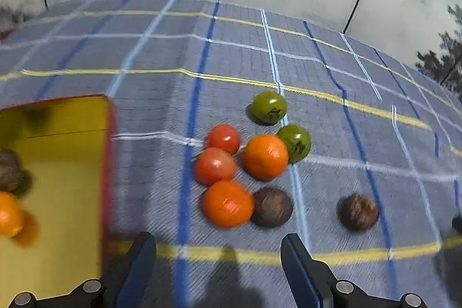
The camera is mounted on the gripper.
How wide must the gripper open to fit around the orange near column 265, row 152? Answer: 3.9 cm.
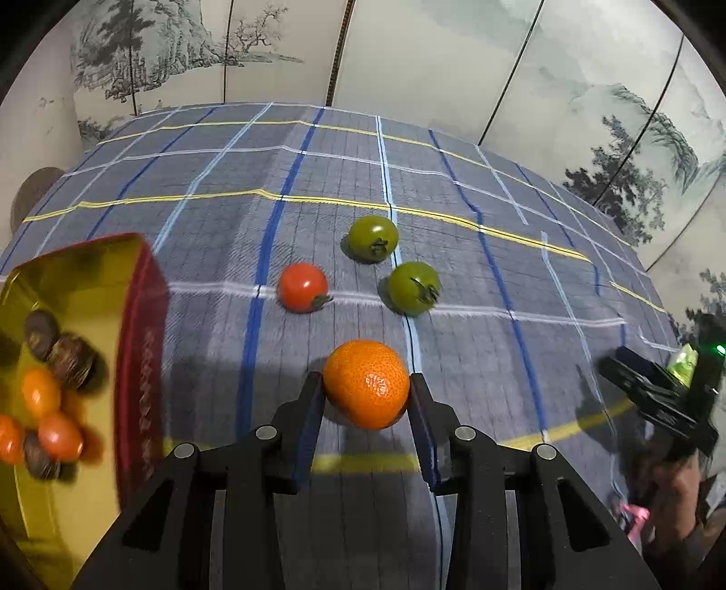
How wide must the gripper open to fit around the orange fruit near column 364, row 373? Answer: 3.8 cm.
